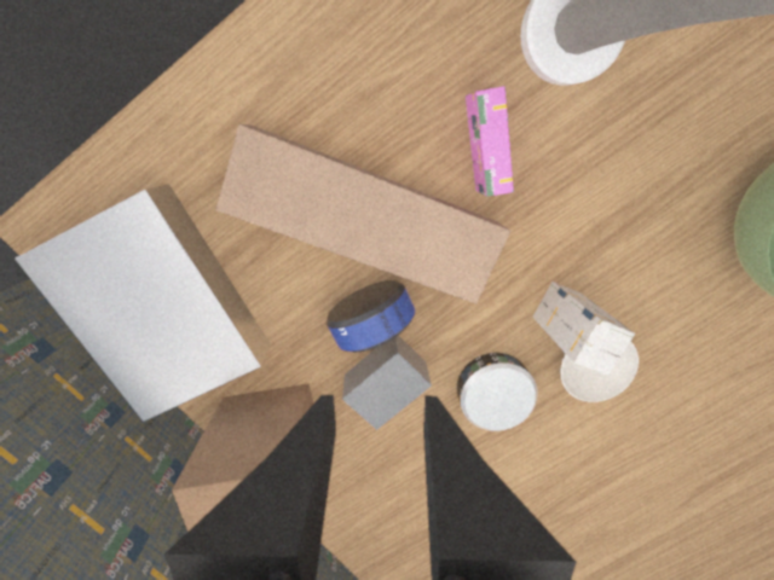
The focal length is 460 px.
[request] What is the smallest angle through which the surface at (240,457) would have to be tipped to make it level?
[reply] About 90°.
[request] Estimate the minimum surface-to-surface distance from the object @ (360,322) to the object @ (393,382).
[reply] About 27 mm.
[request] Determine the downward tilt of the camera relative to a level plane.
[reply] About 71°.
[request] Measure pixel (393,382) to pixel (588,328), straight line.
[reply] About 191 mm.
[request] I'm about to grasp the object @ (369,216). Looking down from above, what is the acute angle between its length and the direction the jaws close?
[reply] About 21°.
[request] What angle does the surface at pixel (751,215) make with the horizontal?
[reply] About 80°.
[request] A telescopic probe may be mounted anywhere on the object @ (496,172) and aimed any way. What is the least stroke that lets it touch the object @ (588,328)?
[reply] About 120 mm.
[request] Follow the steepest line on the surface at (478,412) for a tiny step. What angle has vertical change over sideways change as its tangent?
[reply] About 0°.
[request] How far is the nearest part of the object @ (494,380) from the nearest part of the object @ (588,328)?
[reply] About 49 mm.
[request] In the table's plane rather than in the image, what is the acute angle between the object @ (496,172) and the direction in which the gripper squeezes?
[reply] About 80°.
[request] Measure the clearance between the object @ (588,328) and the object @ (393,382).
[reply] About 128 mm.
